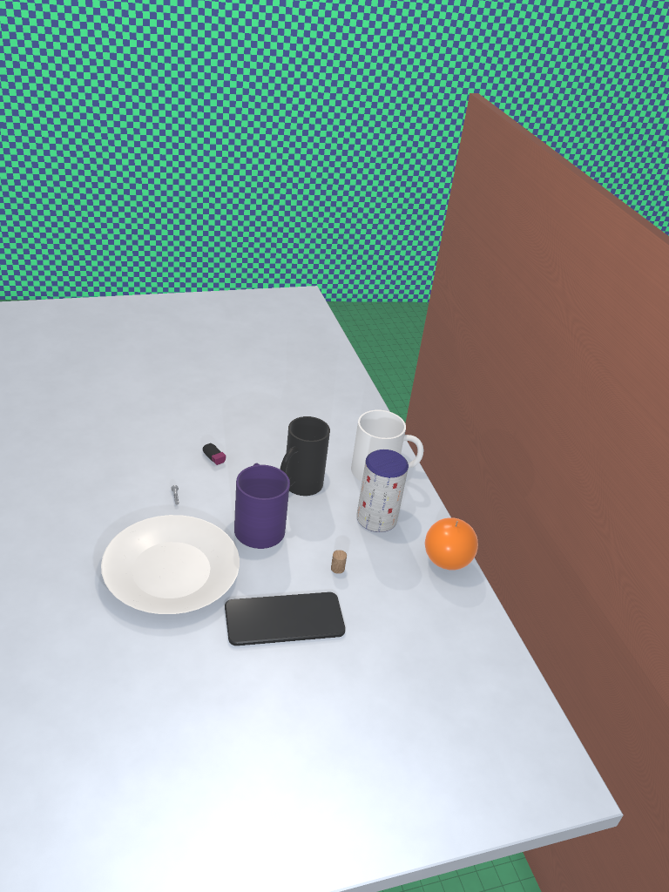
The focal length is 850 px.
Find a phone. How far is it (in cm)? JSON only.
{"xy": [283, 618], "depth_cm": 117.5}
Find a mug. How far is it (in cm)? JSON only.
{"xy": [306, 455], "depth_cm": 133.9}
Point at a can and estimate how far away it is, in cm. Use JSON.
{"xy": [381, 490], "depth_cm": 128.4}
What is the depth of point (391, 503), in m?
1.304
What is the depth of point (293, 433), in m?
1.378
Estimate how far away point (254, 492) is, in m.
1.316
